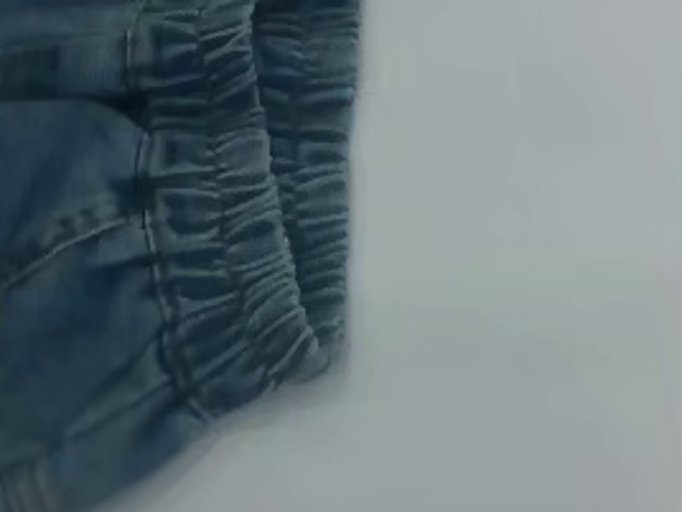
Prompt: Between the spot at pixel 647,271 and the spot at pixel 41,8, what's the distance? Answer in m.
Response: about 0.224 m

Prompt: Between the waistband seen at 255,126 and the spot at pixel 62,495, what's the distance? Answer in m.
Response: about 0.132 m

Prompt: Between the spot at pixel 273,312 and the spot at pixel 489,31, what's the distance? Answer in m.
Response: about 0.134 m

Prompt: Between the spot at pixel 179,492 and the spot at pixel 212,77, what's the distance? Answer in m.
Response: about 0.138 m

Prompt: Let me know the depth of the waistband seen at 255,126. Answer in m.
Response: about 0.489 m

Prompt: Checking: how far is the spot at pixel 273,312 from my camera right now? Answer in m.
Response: about 0.449 m

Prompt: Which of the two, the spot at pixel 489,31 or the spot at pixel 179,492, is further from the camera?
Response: the spot at pixel 489,31

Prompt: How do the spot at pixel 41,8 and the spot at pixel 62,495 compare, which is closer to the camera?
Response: the spot at pixel 62,495

